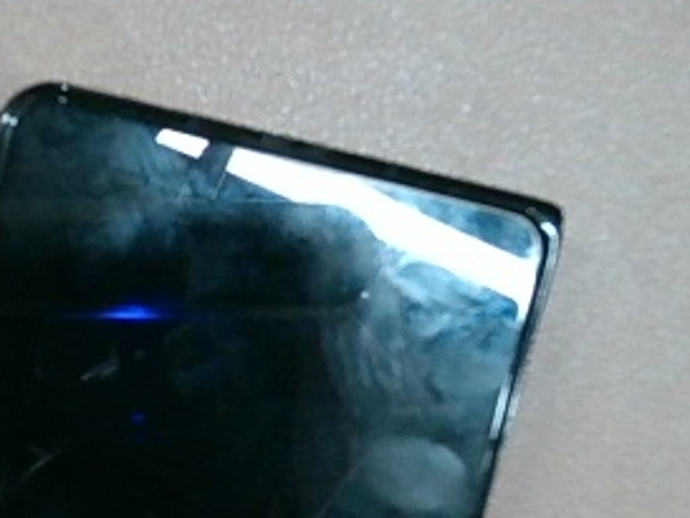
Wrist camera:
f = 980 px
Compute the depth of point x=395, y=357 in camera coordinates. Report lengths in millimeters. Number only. 122
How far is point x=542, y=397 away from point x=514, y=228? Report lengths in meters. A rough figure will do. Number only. 0.03
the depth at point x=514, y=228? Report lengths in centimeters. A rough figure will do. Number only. 12
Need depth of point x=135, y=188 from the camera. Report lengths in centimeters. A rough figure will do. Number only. 12
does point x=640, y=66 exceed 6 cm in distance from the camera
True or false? true
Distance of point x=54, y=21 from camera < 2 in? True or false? false
